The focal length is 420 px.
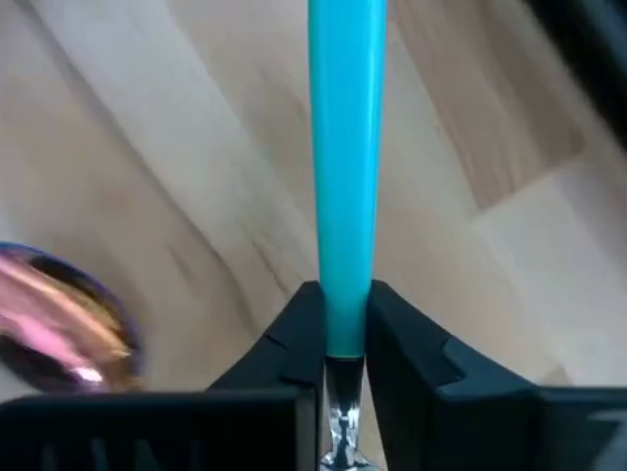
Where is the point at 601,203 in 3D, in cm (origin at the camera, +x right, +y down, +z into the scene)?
(9.2, -1.0, 13.4)

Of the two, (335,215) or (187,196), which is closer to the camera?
(335,215)

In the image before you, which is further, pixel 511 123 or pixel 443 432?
pixel 511 123

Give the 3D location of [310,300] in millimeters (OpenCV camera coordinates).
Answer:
(-1, 14, 93)

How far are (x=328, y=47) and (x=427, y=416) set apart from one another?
64 mm

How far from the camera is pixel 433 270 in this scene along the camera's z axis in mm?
138

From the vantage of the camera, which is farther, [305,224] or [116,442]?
[305,224]

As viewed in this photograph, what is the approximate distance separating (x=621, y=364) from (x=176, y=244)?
0.15 metres

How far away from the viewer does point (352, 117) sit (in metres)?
0.08

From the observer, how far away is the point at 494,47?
0.448ft

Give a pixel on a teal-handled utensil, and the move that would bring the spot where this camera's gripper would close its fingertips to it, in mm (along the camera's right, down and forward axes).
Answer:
(346, 144), offset (-5, -36, -27)

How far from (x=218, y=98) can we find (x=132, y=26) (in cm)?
3.9

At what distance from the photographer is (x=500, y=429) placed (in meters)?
0.05

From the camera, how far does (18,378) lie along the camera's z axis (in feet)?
0.48

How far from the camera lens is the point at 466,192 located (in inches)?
5.40

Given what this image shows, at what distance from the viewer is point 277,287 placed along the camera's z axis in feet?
0.46

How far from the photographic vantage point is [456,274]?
137 millimetres
